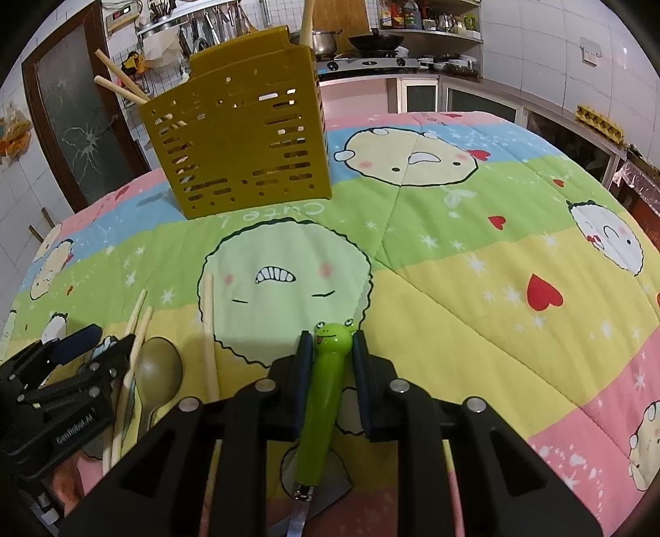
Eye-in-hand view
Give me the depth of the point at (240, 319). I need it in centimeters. 13.8 cm.
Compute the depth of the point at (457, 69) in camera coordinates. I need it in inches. 43.5 in.
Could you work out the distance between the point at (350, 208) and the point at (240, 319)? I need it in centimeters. 11.4 cm.
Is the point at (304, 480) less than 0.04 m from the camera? No.
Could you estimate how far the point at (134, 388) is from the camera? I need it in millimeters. 110 mm.
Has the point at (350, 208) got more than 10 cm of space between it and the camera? Yes.
